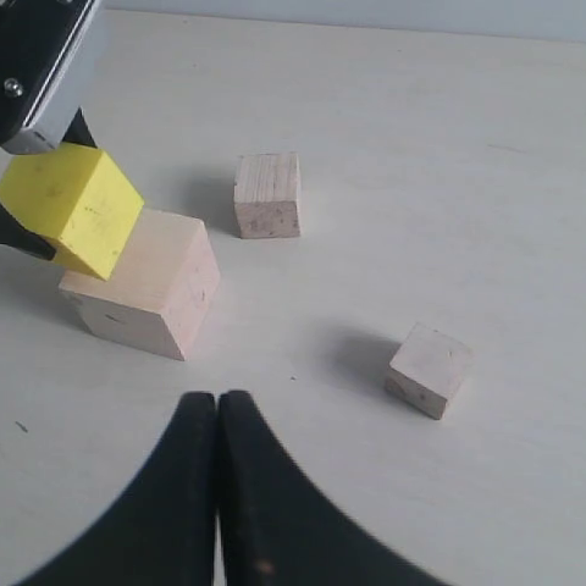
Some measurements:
- If the image were rotated 90 degrees counterclockwise, would the large cube near [150, 308] be below or above the smallest cube near [432, 363]?
- Below.
- To stop the large cube near [150, 308] from being pushed sideways into the smallest cube near [432, 363], which side of the large cube near [150, 308] should a stopper go on, right or left, as the camera sees it?
- Right.
